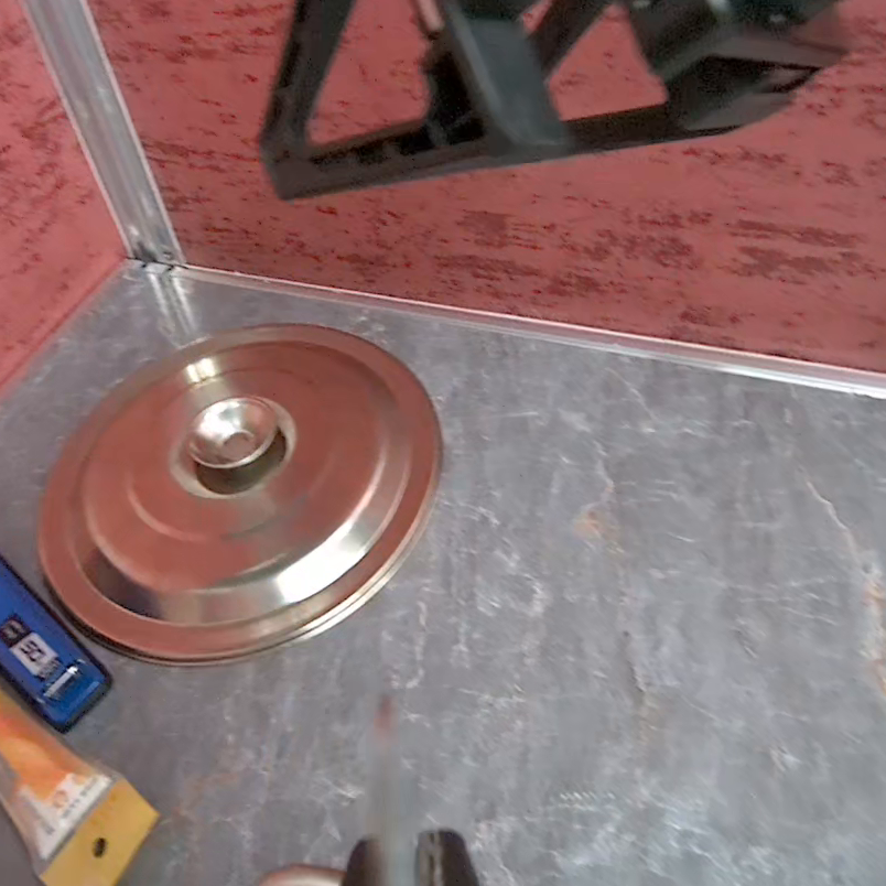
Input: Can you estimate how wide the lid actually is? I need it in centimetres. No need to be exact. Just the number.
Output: 26
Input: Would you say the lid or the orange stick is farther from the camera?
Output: lid
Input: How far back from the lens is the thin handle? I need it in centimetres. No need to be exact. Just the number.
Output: 36
